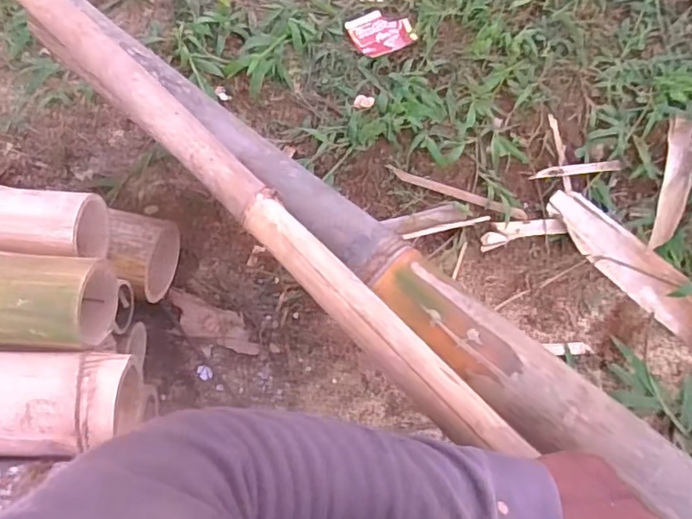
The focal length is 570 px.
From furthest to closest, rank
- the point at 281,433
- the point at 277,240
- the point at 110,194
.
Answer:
the point at 110,194
the point at 277,240
the point at 281,433

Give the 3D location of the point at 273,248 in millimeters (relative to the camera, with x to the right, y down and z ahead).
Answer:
(-63, -10, 489)

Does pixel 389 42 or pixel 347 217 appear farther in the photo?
pixel 389 42

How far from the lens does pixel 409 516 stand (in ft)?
1.044

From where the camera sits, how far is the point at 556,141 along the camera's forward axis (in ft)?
2.541

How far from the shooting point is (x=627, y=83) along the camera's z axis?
2.614ft

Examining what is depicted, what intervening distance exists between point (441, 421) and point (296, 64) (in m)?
0.537

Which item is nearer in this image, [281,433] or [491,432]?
[281,433]

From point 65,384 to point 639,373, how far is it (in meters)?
0.584

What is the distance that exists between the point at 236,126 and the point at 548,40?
50.0 centimetres

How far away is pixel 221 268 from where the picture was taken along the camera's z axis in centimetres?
68.0

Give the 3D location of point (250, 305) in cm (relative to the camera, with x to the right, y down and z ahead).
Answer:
(-11.2, 5.3, 66.4)

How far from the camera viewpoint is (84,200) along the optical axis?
51.0 centimetres

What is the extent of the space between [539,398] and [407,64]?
0.503 metres

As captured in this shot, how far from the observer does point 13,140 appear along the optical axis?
719 millimetres

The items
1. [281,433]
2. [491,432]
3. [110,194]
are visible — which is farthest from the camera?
[110,194]

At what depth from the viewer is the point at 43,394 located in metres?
0.402

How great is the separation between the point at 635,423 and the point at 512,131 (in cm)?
42.7

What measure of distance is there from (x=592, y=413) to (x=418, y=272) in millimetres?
172

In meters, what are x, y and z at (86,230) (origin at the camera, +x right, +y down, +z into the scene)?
(-0.249, -0.028, 0.533)

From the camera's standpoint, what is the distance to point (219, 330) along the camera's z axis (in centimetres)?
65.3

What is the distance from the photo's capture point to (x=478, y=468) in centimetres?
35.0
